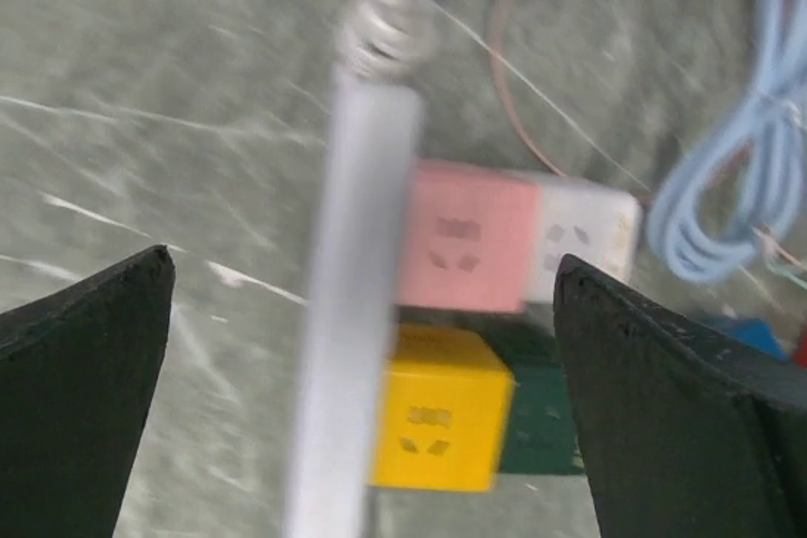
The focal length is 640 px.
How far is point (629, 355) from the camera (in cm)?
10.1
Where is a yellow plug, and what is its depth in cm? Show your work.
Position in the image: (444, 378)
Edges: (435, 490), (455, 329)
Size in the image = sqrt((455 - 435)^2 + (490 - 329)^2) = 162 px
True size: about 7.2 cm
Distance from the camera = focal length * true size / size in the image = 640 * 7.2 / 162 = 28.4 cm
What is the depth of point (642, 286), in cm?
37.5
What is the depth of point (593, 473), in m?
0.118
